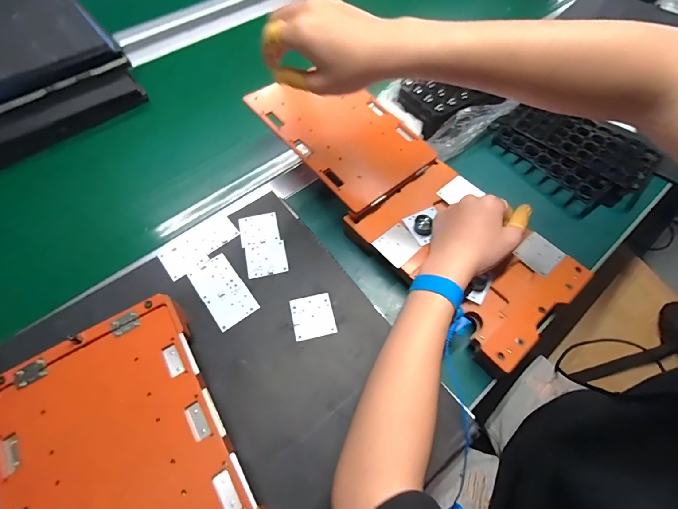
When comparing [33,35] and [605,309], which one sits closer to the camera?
[33,35]

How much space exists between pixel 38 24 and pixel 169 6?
25.34 inches

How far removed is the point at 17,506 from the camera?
252 millimetres

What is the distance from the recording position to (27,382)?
293 millimetres

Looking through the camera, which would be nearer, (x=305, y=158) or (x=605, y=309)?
(x=305, y=158)

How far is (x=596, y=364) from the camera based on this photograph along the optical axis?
0.721 metres

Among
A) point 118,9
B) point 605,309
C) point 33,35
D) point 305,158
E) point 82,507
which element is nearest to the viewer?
point 82,507

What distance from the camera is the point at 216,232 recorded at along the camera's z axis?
420mm

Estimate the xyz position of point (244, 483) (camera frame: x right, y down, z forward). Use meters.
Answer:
(-0.075, 0.183, 0.267)

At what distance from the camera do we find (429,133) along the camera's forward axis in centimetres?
49.5

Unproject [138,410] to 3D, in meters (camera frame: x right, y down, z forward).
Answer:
(-0.171, 0.133, 0.284)

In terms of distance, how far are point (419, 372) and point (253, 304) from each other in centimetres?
19.1

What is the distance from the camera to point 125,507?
0.255 meters

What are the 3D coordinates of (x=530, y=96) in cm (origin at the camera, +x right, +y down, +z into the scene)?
(16.7, -13.8, 29.1)

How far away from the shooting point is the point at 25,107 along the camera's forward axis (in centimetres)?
52.6

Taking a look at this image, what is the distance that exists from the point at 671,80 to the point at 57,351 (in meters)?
0.546

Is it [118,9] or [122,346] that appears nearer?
[122,346]

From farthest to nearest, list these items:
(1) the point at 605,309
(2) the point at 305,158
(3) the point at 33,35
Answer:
(1) the point at 605,309
(3) the point at 33,35
(2) the point at 305,158

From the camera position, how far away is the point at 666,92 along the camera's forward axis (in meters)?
0.247

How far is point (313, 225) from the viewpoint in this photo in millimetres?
444

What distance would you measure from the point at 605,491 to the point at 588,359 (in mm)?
574

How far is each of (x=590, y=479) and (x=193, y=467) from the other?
1.127 feet

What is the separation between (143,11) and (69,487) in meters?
1.296
